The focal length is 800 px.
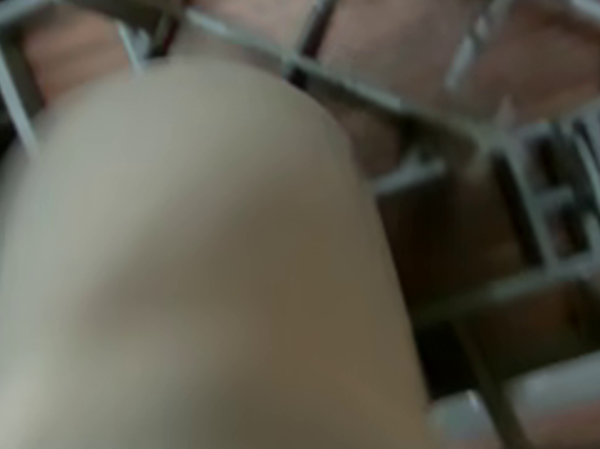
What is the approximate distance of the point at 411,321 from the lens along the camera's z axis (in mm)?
215

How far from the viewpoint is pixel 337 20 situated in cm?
21.5

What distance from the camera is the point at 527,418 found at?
0.511 feet

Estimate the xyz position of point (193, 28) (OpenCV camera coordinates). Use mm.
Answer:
(-29, -52, 212)

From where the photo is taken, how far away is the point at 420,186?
22.1 centimetres

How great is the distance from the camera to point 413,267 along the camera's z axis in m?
0.225

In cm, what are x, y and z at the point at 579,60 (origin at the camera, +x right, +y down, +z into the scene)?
(6.8, -4.1, 21.5)

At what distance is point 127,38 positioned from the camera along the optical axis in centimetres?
20.5

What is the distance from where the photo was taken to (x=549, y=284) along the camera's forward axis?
0.213 meters

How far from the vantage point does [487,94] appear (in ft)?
0.712

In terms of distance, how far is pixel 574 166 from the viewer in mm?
205

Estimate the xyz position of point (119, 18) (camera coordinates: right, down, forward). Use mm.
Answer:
(-38, -43, 164)

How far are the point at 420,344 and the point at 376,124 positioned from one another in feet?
0.190
